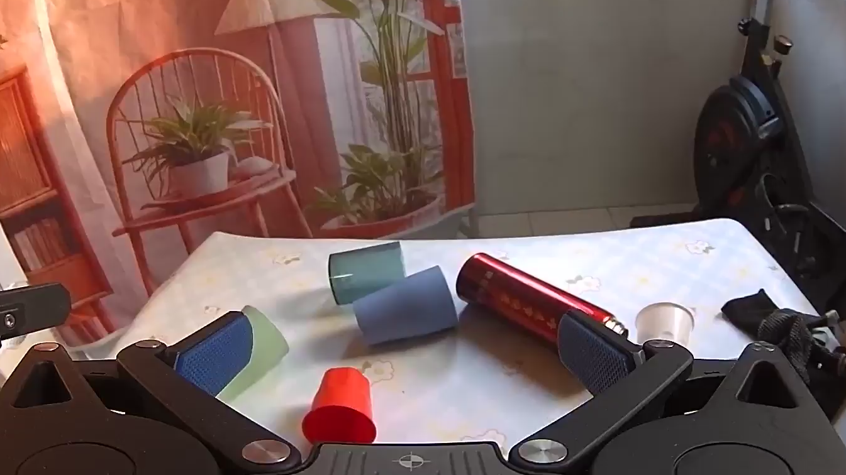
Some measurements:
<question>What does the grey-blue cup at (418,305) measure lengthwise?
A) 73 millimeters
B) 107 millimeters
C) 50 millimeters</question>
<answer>B)</answer>
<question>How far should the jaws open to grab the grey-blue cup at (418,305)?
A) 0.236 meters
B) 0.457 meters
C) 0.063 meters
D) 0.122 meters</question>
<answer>C)</answer>
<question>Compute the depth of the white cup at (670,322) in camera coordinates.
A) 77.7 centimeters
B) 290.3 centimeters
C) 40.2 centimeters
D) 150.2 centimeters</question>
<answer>C)</answer>
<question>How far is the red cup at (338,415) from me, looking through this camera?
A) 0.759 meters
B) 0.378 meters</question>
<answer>B)</answer>
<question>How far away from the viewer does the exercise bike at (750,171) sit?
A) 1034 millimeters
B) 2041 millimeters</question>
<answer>A)</answer>
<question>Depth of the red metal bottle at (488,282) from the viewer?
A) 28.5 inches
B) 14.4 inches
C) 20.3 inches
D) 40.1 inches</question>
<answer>C)</answer>
